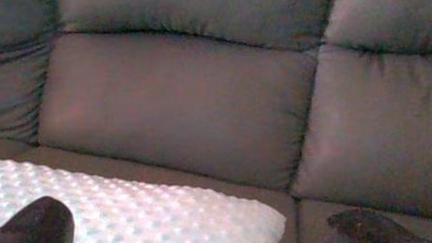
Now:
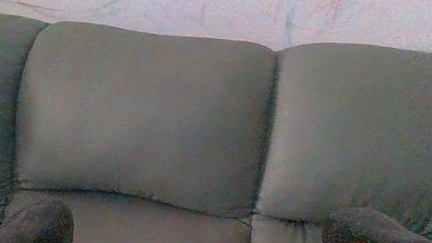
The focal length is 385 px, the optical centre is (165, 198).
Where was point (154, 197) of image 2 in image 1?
[207, 33]
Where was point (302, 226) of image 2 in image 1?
[379, 55]
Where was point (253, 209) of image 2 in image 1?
[320, 38]
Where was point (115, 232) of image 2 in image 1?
[165, 70]
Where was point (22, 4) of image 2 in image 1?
out of view
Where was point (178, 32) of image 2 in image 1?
out of view
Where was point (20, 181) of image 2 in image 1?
[62, 24]
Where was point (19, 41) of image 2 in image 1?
out of view
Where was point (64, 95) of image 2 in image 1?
out of view
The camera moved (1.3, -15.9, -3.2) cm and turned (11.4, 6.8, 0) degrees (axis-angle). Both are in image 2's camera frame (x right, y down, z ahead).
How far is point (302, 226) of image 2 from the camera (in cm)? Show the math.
Match in image 1: (379, 55)
Lens distortion: small
With the camera's turn undone = (379, 55) rotated by (-11.4, -6.8, 0) degrees = (314, 142)
Shift in y = 142 − 226 = -84 px
Pixels from centre = 142 − 198 = -56 px
Depth = (focal length × move down − pixels from centre × move ahead) / shift = (385 × (-15.9) − (-56) × (-3.2)) / (-84) = (-6121.5 − 179.2) / (-84) = -6300.7 / (-84) = 75.0 cm
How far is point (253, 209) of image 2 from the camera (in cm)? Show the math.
Match in image 1: (320, 38)
Lens distortion: small
With the camera's turn undone = (320, 38) rotated by (-11.4, -6.8, 0) degrees = (262, 126)
Shift in y = 126 − 209 = -83 px
Pixels from centre = 126 − 198 = -72 px
Depth = (focal length × move down − pixels from centre × move ahead) / shift = (385 × (-15.9) − (-72) × (-3.2)) / (-83) = (-6121.5 − 230.4) / (-83) = -6351.9 / (-83) = 76.5 cm
